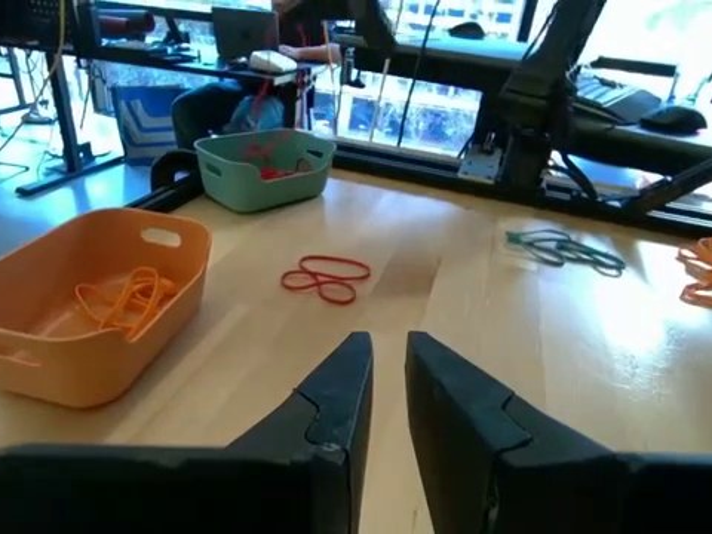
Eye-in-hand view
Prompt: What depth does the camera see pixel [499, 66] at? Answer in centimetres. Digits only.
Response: 89.8

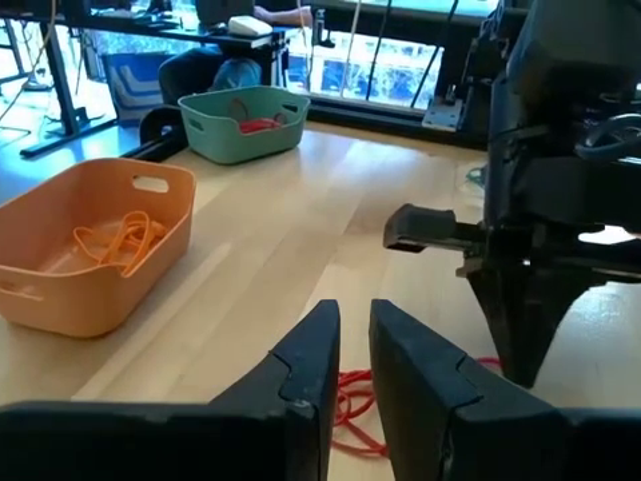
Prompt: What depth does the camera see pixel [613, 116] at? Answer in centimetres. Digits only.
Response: 22.6

